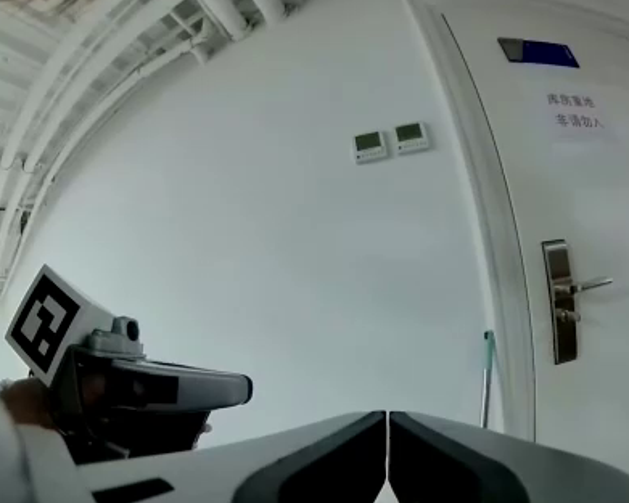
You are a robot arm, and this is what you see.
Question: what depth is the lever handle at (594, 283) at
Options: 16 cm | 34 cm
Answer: 16 cm

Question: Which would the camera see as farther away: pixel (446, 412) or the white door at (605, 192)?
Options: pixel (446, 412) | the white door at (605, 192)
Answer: pixel (446, 412)

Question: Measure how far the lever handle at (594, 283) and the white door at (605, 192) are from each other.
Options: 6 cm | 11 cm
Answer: 11 cm

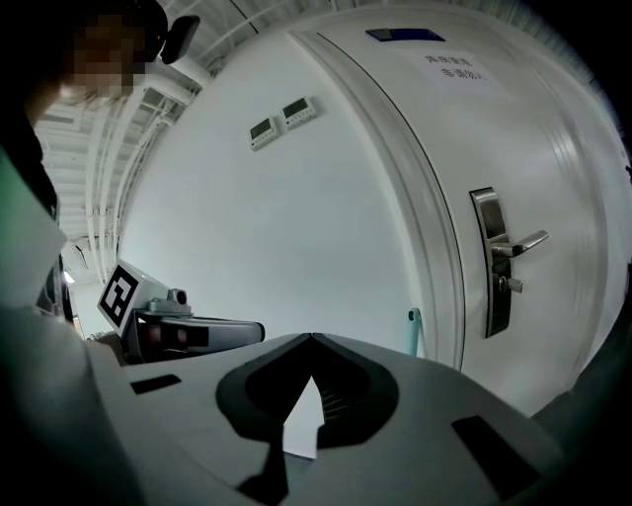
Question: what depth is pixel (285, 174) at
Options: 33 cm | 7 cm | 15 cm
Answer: 33 cm

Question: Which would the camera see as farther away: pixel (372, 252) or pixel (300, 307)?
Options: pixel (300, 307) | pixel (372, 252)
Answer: pixel (300, 307)

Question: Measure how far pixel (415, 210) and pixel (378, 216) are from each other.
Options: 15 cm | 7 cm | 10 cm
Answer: 7 cm

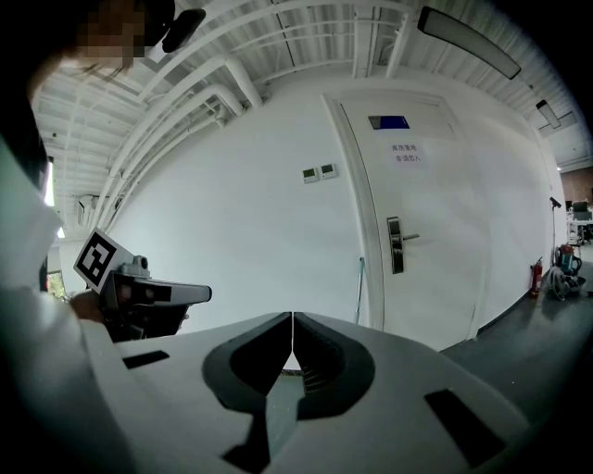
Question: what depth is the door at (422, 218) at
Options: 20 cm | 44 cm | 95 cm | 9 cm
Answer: 20 cm

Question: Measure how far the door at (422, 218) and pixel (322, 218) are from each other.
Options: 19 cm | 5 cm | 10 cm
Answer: 19 cm

